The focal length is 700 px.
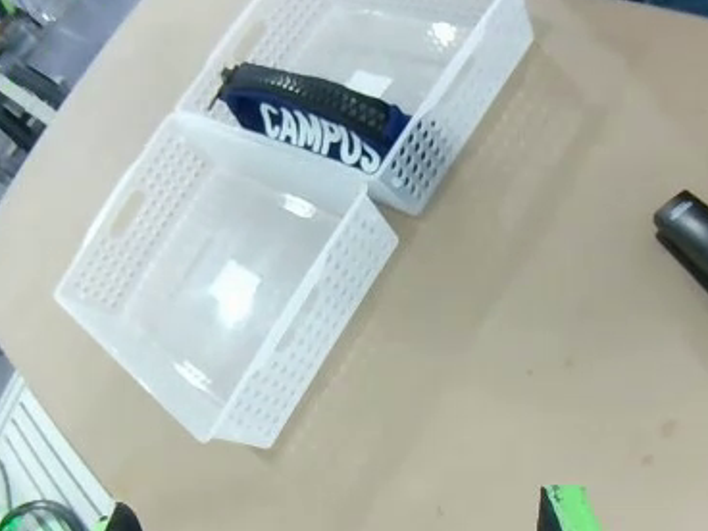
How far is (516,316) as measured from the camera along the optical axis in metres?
0.46

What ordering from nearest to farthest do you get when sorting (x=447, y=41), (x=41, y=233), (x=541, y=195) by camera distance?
1. (x=541, y=195)
2. (x=447, y=41)
3. (x=41, y=233)

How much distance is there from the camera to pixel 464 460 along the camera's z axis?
43.4cm

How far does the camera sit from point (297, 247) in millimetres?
594

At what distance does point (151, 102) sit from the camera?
852 mm

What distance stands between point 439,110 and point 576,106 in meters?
0.11

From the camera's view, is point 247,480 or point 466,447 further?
point 247,480

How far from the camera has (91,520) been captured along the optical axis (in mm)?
798

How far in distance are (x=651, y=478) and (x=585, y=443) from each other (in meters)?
0.05

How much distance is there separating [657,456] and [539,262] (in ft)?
0.52

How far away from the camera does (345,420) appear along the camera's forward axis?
1.629ft

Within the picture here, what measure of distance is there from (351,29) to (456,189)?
0.839ft

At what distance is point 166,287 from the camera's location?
0.67 metres

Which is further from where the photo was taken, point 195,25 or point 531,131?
point 195,25

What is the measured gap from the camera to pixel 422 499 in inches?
17.22

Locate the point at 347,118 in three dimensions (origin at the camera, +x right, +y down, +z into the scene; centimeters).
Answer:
(-0.6, -11.0, 51.7)

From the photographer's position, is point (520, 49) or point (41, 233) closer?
point (520, 49)

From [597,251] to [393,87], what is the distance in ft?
0.86

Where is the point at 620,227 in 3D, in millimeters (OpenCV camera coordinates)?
(179, -28, 450)

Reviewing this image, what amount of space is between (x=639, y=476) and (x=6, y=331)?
29.77 inches

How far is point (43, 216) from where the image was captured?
2.895 feet

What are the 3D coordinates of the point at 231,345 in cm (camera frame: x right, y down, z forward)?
(-10.4, 6.6, 58.7)

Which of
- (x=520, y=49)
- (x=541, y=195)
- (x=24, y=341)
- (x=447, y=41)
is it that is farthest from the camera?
(x=24, y=341)
